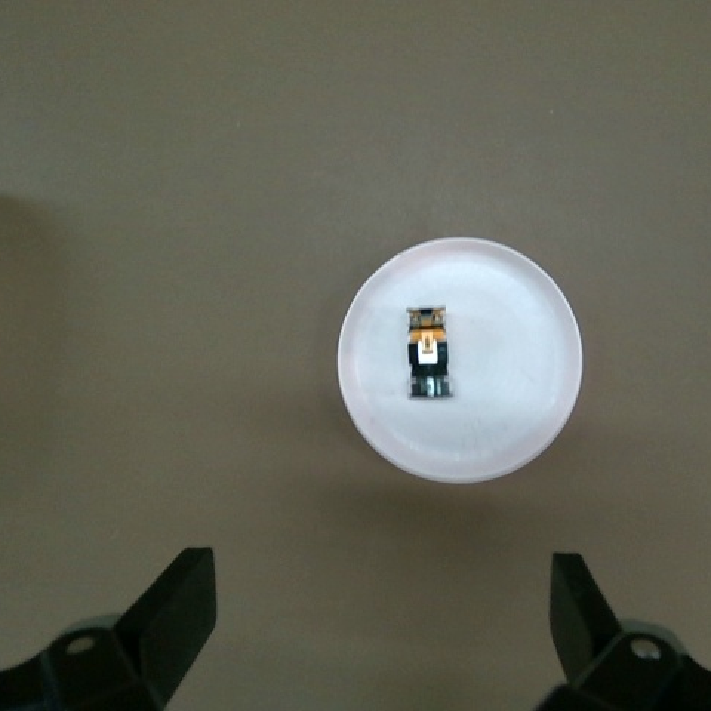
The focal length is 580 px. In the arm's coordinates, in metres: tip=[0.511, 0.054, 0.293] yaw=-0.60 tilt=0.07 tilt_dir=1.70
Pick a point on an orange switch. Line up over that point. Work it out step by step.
Orange switch: at (430, 354)
Where the gripper would land: (425, 410)
Offset right in the picture ≈ 0.005 m
Offset up in the picture ≈ 0.044 m
Picture right, in the arm's axes = (cos(yaw), sin(yaw)) = (cos(-0.60), sin(-0.60)) = (0.825, -0.565)
Picture up, in the arm's axes = (-sin(yaw), cos(yaw)) = (0.565, 0.825)
Move = offset right × picture right + offset up × picture up = 0.005 × (0.825, -0.565) + 0.044 × (0.565, 0.825) = (0.029, 0.033) m
New position = tip + move = (0.511, 0.054) + (0.029, 0.033) = (0.540, 0.087) m
Length of the move = √(0.029² + 0.033²) = 0.044 m
Lined up to begin with (within 0.02 m)? 0.044 ≥ 0.02, so no
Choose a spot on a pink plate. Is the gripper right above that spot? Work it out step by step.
Pink plate: at (526, 416)
Where the gripper would land: (425, 410)
Offset right in the picture ≈ 0.079 m
Offset up in the picture ≈ -0.005 m
Picture right, in the arm's axes = (cos(yaw), sin(yaw)) = (cos(-0.60), sin(-0.60)) = (0.825, -0.565)
Picture up, in the arm's axes = (-sin(yaw), cos(yaw)) = (0.565, 0.825)
Move = offset right × picture right + offset up × picture up = 0.079 × (0.825, -0.565) + (-0.005) × (0.565, 0.825) = (0.062, -0.049) m
New position = tip + move = (0.511, 0.054) + (0.062, -0.049) = (0.573, 0.005) m
Length of the move = √(0.062² + (-0.049)²) = 0.079 m
Lined up (within 0.02 m)? 0.079 ≥ 0.02, so no
